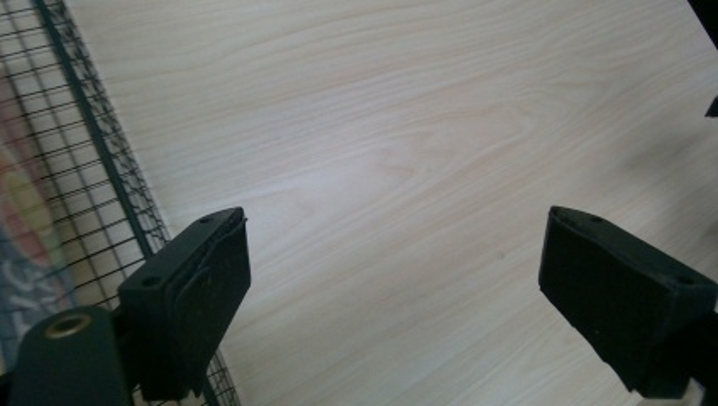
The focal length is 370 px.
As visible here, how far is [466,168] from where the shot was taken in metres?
0.29

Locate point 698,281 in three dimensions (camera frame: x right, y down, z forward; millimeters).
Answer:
(58, 13, 62)

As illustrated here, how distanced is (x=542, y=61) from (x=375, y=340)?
11.40 inches

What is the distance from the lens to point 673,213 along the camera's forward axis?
0.34 meters

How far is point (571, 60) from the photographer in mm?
349

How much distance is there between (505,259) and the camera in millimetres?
280

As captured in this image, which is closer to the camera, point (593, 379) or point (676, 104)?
point (593, 379)

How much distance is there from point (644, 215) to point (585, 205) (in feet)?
0.22

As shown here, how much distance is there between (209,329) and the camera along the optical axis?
7.4cm

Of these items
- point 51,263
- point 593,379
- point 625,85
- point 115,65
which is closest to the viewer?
point 51,263

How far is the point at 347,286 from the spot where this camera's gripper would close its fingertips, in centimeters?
13.9

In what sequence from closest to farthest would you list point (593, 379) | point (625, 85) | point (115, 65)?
point (115, 65) → point (593, 379) → point (625, 85)

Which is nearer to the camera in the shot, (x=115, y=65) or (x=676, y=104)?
(x=115, y=65)

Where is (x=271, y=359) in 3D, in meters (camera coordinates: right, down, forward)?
(-0.053, 0.094, 0.220)

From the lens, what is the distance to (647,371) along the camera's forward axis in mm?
66

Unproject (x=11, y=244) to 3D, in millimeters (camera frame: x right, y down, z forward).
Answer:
(-183, 22, 192)

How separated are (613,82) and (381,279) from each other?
0.31 metres

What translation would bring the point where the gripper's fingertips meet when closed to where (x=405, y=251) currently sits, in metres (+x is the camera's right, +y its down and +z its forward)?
(0.023, 0.026, 0.146)

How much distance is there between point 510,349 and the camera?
0.868 ft

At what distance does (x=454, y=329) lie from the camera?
25.7 cm

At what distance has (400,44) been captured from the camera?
298 mm

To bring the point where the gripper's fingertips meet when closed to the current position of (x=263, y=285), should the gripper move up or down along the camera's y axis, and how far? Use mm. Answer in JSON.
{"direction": "down", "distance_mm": 43}

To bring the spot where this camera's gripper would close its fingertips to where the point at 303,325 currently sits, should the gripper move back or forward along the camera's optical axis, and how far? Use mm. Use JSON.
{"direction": "forward", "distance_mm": 116}

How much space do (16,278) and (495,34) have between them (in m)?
0.38

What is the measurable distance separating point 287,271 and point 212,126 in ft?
0.35

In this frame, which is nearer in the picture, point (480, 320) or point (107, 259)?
point (107, 259)

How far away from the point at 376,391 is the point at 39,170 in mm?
239
